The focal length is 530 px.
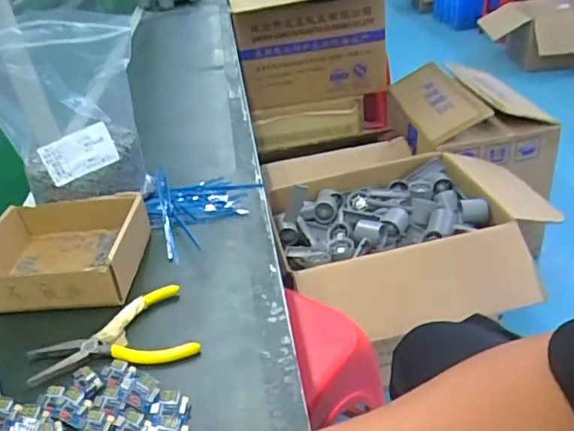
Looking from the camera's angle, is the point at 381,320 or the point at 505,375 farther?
the point at 381,320

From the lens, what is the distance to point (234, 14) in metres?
1.677

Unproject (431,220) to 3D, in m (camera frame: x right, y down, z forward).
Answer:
(0.329, 0.012, 1.227)

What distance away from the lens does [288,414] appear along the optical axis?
40.9 centimetres

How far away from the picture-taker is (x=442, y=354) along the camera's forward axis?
0.713 metres

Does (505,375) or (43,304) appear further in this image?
(43,304)

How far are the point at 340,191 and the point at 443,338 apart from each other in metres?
0.740

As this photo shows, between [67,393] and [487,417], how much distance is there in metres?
0.324

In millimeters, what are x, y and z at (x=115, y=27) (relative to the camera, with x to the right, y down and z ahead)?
(-198, -216, 593)

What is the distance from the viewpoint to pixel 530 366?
0.388 metres

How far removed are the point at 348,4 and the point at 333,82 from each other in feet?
1.131

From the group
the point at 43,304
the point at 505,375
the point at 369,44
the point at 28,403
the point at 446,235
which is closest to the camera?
the point at 505,375

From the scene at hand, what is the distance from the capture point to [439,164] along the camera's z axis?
1.434 meters

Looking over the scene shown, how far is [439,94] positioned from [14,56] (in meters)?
1.390

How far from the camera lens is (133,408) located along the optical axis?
1.389 ft

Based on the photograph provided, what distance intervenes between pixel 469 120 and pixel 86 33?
45.87 inches

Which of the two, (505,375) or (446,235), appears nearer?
(505,375)

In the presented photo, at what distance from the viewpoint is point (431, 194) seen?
4.399 feet

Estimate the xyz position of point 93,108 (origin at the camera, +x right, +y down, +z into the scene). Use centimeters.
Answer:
(-22.5, -12.4, 60.1)

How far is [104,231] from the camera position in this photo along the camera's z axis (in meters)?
0.651

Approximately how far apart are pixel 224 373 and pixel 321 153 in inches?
50.70

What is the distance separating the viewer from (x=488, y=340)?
2.370ft

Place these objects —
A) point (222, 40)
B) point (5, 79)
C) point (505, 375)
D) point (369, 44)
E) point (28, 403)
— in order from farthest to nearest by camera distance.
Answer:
point (369, 44) → point (222, 40) → point (5, 79) → point (28, 403) → point (505, 375)
